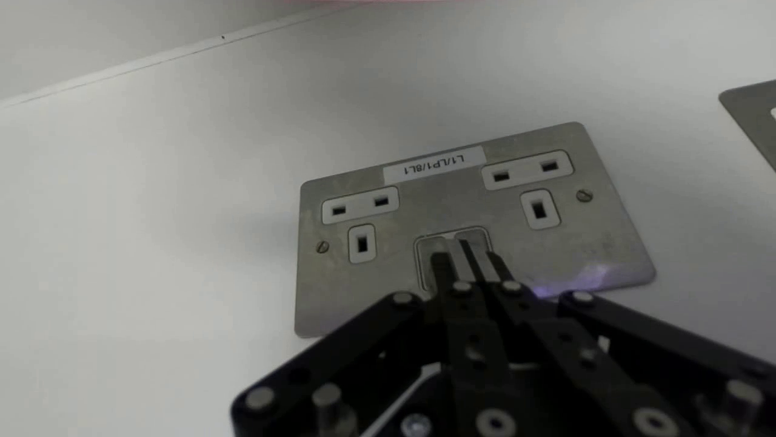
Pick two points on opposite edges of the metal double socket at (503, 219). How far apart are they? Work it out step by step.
Real size ~ 14.5 cm
Edges: (298, 252), (621, 201)
Size in the image = sqrt((621 - 298)**2 + (252 - 201)**2) = 327 px
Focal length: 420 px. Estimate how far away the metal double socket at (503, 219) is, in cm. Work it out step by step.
Distance from the camera = focal length * real size / size in the image = 420 * 14.5 / 327 = 18.6 cm
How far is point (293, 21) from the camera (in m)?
0.31
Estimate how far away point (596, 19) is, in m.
0.24
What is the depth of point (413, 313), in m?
0.11
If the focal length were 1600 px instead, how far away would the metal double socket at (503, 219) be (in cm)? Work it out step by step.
Distance from the camera = focal length * real size / size in the image = 1600 * 14.5 / 327 = 70.9 cm
